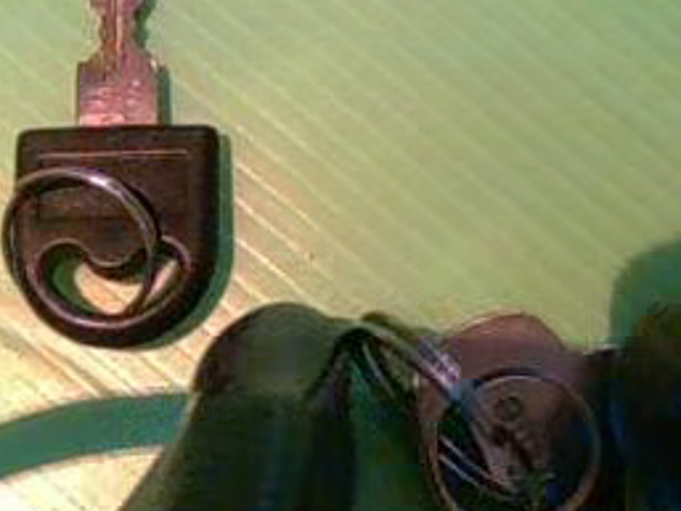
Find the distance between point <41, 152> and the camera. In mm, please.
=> 126
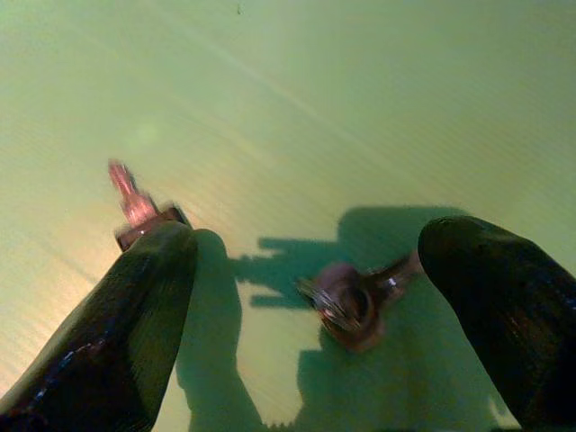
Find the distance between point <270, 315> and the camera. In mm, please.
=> 105
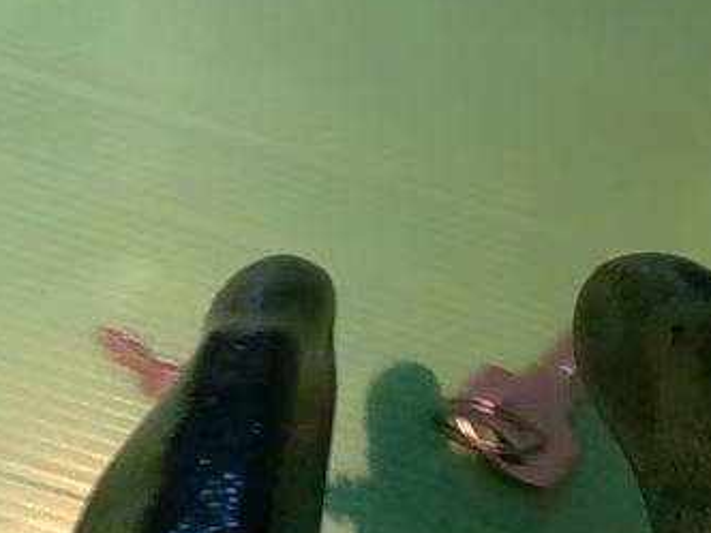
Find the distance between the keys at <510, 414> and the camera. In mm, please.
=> 159
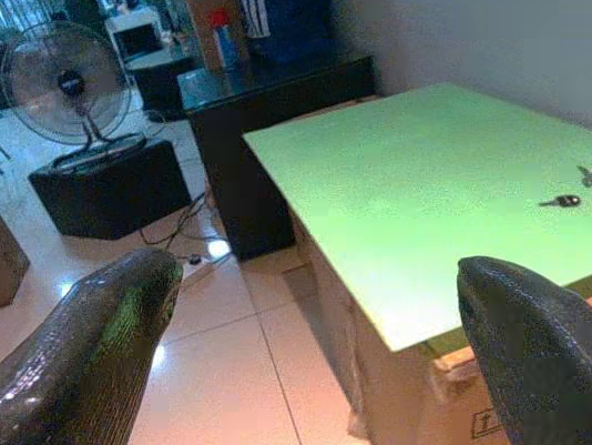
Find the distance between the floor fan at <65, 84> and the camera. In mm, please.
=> 1544
